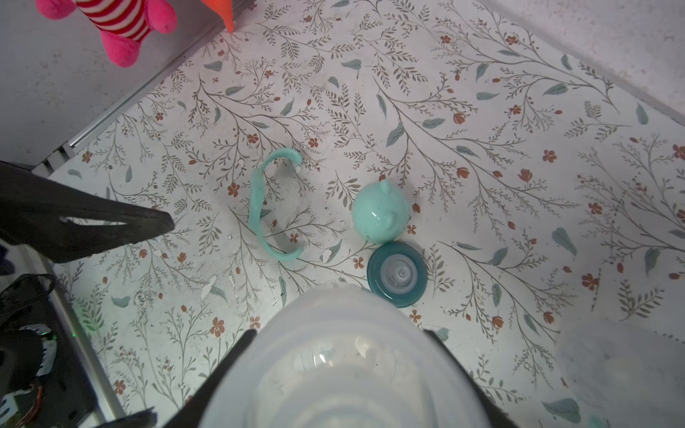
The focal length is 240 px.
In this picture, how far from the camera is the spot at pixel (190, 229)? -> I'd say 32.3 cm.
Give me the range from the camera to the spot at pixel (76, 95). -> Looks like 40.9 cm.
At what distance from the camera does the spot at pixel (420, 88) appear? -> I'd say 34.5 cm.
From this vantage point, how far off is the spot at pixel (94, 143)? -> Maybe 37.5 cm.
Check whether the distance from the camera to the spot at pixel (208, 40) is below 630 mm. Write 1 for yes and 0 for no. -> 1
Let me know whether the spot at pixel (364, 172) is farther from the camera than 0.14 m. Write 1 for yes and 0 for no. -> 1
